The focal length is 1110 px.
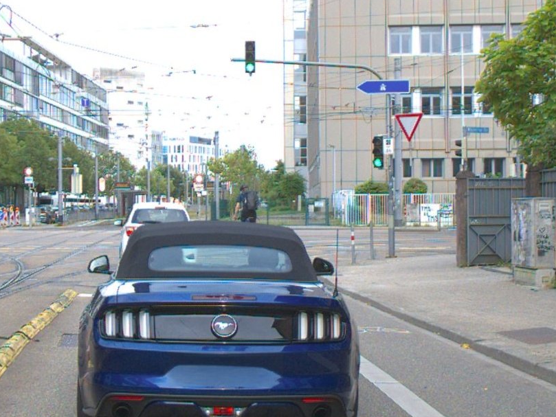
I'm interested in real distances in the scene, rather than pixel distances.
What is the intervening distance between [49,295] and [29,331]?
18.4 feet

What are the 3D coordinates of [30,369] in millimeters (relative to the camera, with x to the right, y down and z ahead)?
(-2307, 1433, 10240)

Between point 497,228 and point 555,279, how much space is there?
19.4 ft

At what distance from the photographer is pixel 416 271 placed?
23.1 m

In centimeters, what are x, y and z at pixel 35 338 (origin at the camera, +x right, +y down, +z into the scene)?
(-276, 141, 1250)

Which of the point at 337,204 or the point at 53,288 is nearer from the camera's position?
the point at 53,288

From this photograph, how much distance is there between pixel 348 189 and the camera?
7721 cm

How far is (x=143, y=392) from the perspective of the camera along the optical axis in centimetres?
647

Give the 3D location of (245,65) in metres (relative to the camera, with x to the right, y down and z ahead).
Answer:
(-0.86, -3.61, 29.35)

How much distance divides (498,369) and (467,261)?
13.0 metres

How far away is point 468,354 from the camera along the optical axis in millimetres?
11880

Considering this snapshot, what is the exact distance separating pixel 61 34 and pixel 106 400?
20.9 m

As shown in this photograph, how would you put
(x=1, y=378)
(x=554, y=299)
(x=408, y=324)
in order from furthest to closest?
(x=554, y=299)
(x=408, y=324)
(x=1, y=378)

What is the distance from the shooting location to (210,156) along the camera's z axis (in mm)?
77765

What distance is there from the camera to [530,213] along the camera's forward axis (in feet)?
60.5

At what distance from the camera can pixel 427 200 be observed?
2946 inches

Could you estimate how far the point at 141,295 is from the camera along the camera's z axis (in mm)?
7213

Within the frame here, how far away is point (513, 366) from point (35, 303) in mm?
8381

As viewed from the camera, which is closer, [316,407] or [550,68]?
[316,407]

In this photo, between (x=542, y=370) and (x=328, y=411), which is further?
(x=542, y=370)

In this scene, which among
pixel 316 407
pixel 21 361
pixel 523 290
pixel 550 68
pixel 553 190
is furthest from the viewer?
pixel 550 68

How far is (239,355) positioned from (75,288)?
45.0 ft

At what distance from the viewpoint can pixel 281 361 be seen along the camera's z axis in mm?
6514
